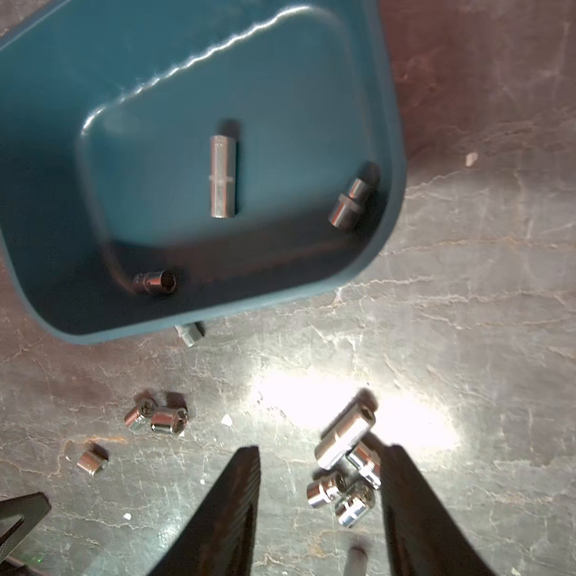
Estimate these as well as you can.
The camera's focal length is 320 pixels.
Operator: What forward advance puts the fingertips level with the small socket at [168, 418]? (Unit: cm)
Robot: 11.9
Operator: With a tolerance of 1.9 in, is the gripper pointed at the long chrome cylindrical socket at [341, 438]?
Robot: Nope
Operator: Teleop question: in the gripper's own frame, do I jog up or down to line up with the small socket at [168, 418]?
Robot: down
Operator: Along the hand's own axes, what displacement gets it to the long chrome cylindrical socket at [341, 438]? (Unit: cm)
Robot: 1.7 right, 9.6 down and 8.7 forward
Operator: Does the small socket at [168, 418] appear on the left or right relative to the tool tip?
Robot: left
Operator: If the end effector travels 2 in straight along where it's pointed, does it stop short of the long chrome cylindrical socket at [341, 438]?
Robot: Yep
